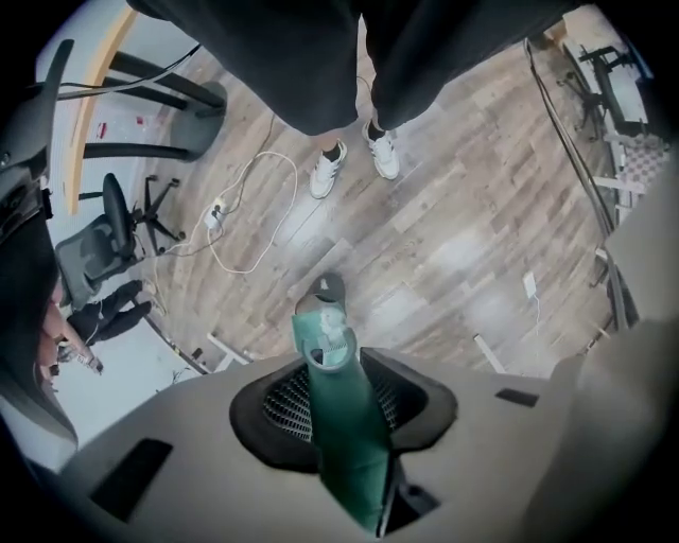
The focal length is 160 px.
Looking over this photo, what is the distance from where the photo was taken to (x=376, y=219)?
2.497 ft

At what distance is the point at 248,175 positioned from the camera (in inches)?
28.33

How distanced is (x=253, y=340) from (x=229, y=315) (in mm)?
290

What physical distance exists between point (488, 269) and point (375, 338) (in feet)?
2.903

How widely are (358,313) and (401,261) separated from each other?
41.6cm

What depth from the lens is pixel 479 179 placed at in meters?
0.618

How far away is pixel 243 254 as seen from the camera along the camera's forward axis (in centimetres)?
89.0

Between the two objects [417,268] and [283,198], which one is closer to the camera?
[283,198]

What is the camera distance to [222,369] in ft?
3.420

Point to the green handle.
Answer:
[346,413]

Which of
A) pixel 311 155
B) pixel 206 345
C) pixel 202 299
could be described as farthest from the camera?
pixel 206 345

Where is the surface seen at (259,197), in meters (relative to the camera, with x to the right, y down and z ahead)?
(-0.440, -0.400, 0.762)

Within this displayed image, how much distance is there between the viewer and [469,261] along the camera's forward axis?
793 millimetres

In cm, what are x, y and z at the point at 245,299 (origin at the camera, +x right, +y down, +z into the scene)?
(-67.4, 19.7, 102.3)

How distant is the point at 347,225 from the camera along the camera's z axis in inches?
30.93

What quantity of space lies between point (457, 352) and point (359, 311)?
97.8 cm

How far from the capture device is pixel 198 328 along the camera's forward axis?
49.23 inches

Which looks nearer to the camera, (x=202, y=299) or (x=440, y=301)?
(x=440, y=301)
